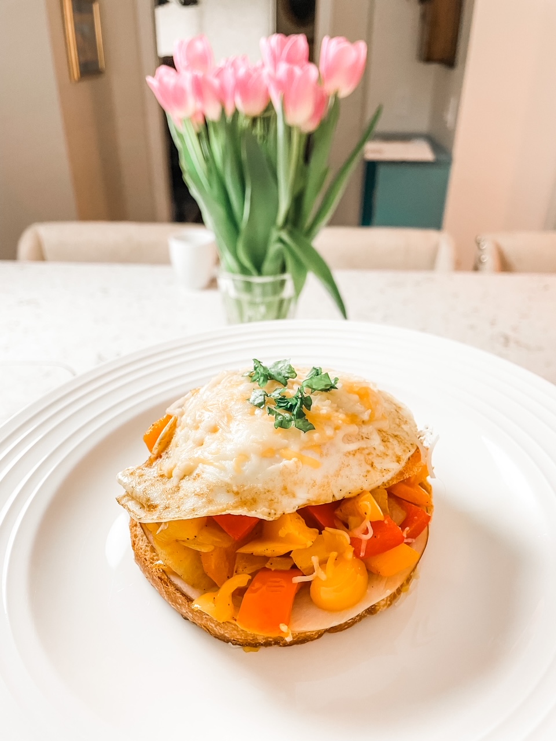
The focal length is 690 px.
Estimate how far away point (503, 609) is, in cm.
23.4
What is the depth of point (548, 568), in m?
0.24
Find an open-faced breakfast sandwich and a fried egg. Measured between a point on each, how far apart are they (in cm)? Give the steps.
Open-faced breakfast sandwich: pixel (280, 505), depth ≈ 23.0 cm
Fried egg: pixel (267, 455), depth ≈ 23.5 cm
Offset in the image plane ≈ 1.7 cm
Depth offset = 23.5 − 23.0 = 0.5 cm
Distance = √(offset in the image plane² + depth offset²) = √(1.7² + 0.5²) = 1.8 cm
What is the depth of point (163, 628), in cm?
23.6
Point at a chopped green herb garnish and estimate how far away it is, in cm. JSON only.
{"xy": [280, 398], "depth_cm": 24.8}
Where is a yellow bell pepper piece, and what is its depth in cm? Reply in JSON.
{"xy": [282, 536], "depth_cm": 23.4}
